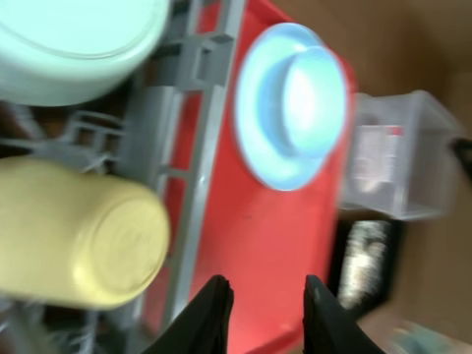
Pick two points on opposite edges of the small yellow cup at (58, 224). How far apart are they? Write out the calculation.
Real span: about 6.0 cm
Endpoints: (42, 300), (70, 170)
Span in the image = sqrt((70 - 42)^2 + (300 - 170)^2) = 133 px
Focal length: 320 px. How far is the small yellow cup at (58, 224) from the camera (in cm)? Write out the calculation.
Distance = focal length * real span / span in the image = 320 * 6.0 / 133 = 14.4 cm
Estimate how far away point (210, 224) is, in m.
0.320
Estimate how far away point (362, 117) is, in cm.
47.9
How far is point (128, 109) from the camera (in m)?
0.226
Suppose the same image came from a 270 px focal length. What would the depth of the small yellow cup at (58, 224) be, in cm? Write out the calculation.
Distance = focal length * real span / span in the image = 270 * 6.0 / 133 = 12.2 cm
